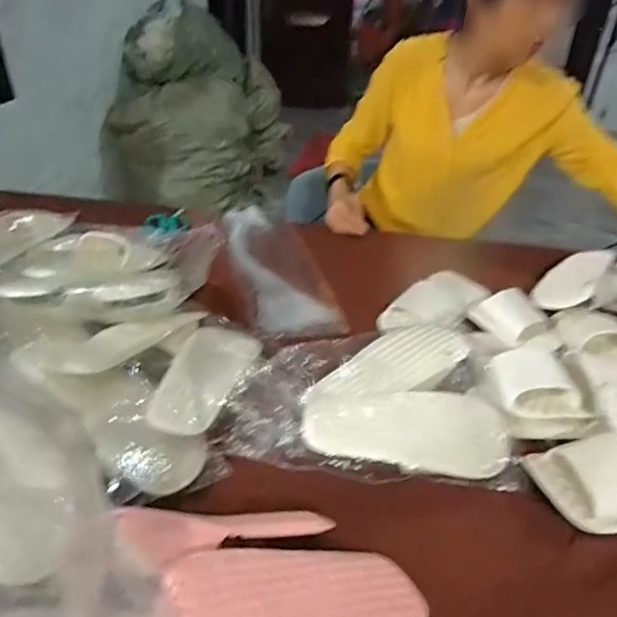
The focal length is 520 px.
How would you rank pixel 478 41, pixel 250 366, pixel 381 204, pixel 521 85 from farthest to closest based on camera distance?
pixel 381 204 → pixel 521 85 → pixel 478 41 → pixel 250 366

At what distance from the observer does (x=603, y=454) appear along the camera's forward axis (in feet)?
1.837

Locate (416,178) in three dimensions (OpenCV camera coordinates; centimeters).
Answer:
(25.0, -30.1, 121.1)

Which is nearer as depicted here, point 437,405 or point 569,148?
point 437,405

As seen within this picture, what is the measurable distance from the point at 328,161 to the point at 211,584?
1.061 meters

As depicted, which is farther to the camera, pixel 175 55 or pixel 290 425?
pixel 175 55

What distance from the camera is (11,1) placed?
1.751 m

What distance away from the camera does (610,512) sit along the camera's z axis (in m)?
0.528

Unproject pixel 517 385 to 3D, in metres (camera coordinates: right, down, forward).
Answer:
(0.253, 0.093, 0.631)

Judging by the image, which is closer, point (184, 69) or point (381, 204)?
point (381, 204)

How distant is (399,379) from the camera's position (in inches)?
25.26

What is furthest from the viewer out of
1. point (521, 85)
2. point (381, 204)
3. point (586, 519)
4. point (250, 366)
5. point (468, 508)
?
point (381, 204)

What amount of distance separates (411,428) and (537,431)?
0.167 m

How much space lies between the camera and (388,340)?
0.694 meters

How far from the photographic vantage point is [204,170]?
2.690m

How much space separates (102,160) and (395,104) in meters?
1.711

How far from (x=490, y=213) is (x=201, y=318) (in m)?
0.748

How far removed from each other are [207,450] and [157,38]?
2.509 metres

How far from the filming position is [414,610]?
0.449 m

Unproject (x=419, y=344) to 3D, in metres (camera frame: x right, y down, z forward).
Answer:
(0.144, 0.048, 0.681)

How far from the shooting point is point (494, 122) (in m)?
1.096

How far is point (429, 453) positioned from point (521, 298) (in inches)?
13.93

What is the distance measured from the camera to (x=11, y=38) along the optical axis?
5.854 ft
